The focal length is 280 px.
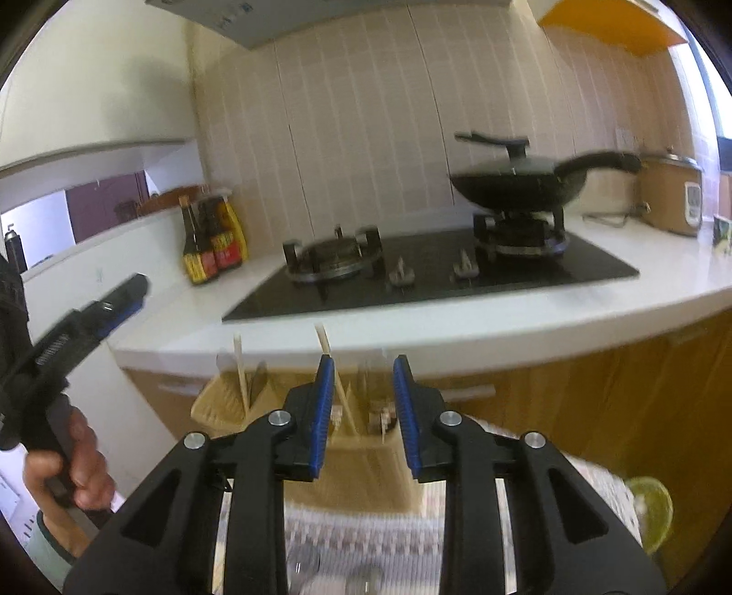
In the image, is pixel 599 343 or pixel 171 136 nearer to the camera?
pixel 599 343

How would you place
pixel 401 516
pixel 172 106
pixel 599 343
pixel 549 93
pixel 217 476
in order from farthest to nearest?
pixel 172 106
pixel 549 93
pixel 599 343
pixel 401 516
pixel 217 476

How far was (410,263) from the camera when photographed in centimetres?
51.9

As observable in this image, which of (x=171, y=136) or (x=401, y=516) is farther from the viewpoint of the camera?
(x=171, y=136)

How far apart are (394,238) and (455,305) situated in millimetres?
416

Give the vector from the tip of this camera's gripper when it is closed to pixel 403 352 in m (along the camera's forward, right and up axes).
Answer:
(0.177, 0.042, -0.024)

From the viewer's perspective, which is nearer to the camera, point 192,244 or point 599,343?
point 599,343

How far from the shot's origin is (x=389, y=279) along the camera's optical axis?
435 mm

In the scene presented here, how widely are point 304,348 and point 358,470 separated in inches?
7.12

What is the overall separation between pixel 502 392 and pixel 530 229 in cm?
33.5

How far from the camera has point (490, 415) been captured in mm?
351

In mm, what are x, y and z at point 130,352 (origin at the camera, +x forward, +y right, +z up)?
(427, -489, -115)

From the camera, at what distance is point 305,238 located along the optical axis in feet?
2.961

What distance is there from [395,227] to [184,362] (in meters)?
0.675

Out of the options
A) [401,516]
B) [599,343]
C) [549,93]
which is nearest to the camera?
[401,516]

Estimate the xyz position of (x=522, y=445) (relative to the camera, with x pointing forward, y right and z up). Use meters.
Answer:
(0.061, 0.043, -0.041)

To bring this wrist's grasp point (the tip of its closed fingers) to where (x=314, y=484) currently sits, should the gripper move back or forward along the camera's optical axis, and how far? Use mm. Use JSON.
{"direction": "forward", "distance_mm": 75}

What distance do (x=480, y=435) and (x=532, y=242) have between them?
51.6 cm

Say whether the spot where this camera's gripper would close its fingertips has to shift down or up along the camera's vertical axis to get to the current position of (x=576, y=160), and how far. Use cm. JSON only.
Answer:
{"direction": "up", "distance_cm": 21.9}

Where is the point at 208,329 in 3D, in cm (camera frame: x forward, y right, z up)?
(43.6, -27.3, -5.6)

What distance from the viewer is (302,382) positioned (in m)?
0.241

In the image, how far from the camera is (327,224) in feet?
2.861

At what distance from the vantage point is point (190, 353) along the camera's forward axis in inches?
14.77

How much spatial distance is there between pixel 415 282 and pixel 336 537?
368 mm

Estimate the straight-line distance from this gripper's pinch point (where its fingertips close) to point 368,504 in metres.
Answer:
0.177

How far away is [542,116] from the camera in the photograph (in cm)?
60.3

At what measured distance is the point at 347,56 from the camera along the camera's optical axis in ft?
2.039
